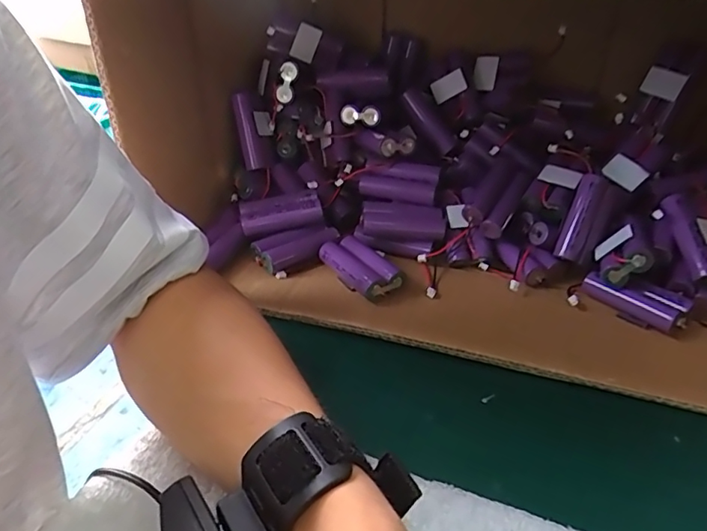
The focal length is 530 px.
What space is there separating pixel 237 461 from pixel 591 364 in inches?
8.86

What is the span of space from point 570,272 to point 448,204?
0.11 metres

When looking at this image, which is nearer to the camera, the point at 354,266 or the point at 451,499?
the point at 451,499

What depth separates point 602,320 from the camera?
373 millimetres

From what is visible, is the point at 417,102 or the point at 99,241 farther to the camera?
the point at 417,102

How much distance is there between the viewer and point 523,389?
0.33m

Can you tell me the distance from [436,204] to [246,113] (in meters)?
0.18

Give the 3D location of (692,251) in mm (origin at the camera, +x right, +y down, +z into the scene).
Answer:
(233, -10, 362)

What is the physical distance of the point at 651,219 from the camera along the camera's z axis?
0.38 m

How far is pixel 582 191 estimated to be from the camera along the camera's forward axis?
1.290ft

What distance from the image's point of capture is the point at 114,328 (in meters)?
0.28

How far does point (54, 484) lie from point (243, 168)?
0.28m

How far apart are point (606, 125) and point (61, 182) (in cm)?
40.1

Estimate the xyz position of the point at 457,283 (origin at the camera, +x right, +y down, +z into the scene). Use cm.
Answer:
(8.1, 1.4, 40.9)

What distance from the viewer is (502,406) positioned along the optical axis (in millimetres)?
316

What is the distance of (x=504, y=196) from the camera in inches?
17.49

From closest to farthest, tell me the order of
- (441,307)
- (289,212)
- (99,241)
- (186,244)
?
(99,241) < (186,244) < (441,307) < (289,212)

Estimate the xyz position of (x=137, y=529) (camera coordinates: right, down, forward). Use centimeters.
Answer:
(-9.7, 11.8, 23.6)

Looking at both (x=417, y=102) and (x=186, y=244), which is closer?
(x=186, y=244)

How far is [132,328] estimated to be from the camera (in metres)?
0.28

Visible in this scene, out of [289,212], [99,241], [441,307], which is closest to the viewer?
[99,241]

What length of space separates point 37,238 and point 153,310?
71 mm

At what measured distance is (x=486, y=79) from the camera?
0.48 metres
